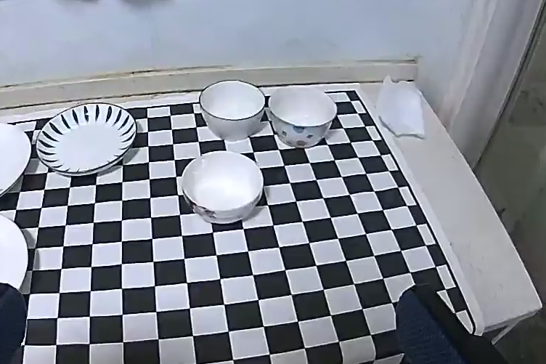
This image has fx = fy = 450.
(1) Width across the bowl @ x=223, y=181, please. Roughly is fine.
Solution: Somewhere near 11 cm.
(2) closest to cam between the black-and-white checkered cloth and the bowl @ x=223, y=181?
Solution: The black-and-white checkered cloth.
